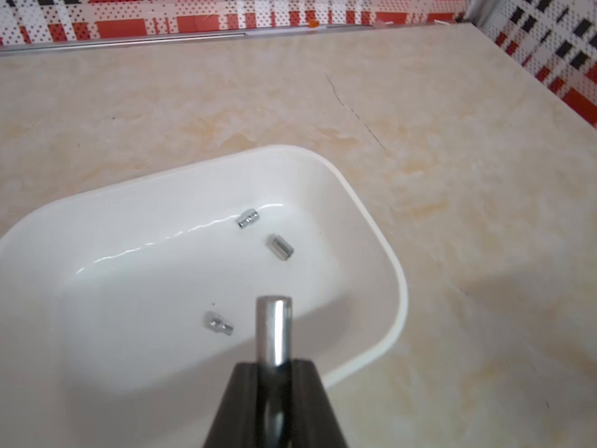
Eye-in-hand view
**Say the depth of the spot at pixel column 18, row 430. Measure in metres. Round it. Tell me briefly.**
0.15 m or so.

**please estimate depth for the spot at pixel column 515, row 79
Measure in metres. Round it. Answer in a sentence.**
It's roughly 0.52 m from the lens.

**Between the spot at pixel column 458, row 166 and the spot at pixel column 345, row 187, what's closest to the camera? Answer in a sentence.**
That would be the spot at pixel column 345, row 187.

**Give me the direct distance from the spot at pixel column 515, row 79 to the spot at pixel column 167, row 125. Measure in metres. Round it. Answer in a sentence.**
They're about 0.56 m apart.

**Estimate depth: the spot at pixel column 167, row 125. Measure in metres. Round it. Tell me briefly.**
Roughly 0.33 m from the viewpoint.

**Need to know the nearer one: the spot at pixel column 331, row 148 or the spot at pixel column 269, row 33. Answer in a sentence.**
The spot at pixel column 331, row 148 is nearer the lens.

